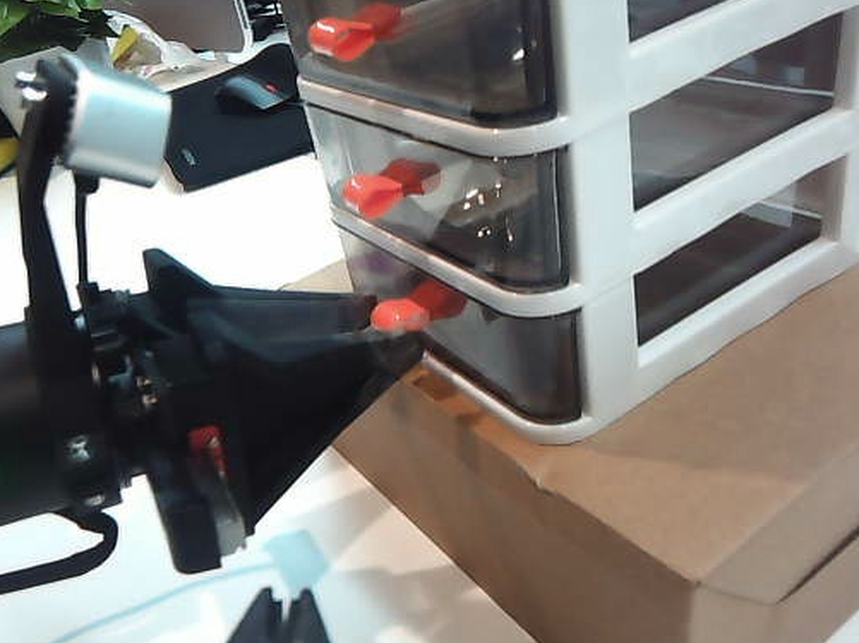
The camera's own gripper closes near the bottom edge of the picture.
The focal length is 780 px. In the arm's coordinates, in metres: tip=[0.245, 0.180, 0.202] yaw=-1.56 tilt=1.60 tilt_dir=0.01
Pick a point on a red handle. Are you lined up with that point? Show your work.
Red handle: at (342, 38)
Spot straight below the gripper: below the image
Offset right in the image ~ 0.006 m
Offset up in the image ~ 0.182 m
Image right, in the arm's axes = (cos(yaw), sin(yaw)) = (cos(-1.56), sin(-1.56)) = (0.011, -1.000)
Image up, in the arm's axes = (-sin(yaw), cos(yaw)) = (1.000, 0.011)
Move = offset right * image right + offset up * image up = 0.006 * (0.011, -1.000) + 0.182 * (1.000, 0.011) = (0.182, -0.004) m
Goal = tip + move = (0.245, 0.180) + (0.182, -0.004) = (0.427, 0.176) m
Distance to move = sqrt(0.182**2 + (-0.004)**2) = 0.182 m
Lined up (within 0.02 m)? 0.182 >= 0.02, so no
